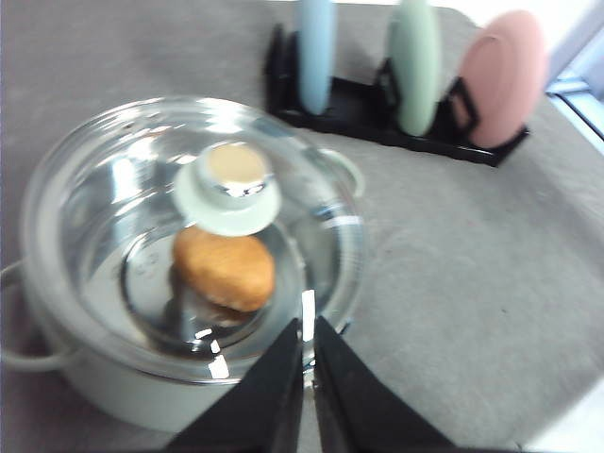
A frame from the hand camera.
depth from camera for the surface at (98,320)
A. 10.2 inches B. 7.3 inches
A.
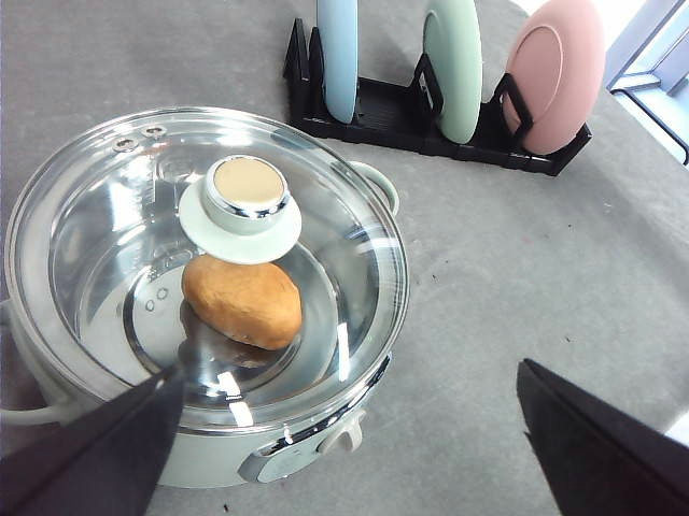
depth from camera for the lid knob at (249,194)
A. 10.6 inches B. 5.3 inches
A.
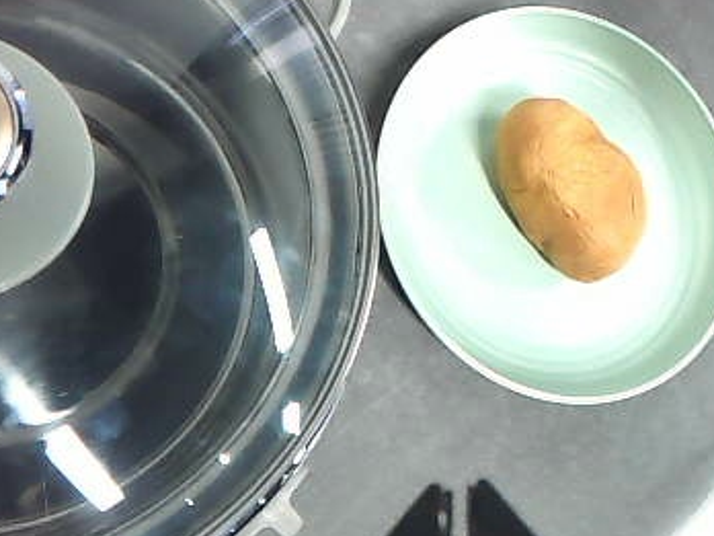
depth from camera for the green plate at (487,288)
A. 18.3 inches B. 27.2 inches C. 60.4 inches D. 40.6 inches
A.
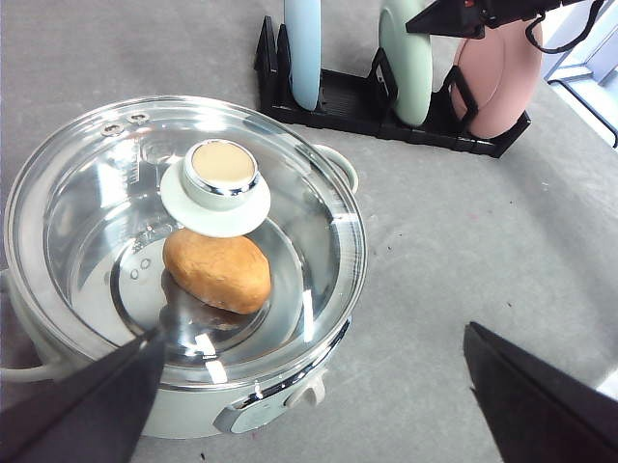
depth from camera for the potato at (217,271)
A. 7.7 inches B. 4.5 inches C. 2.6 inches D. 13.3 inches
D.
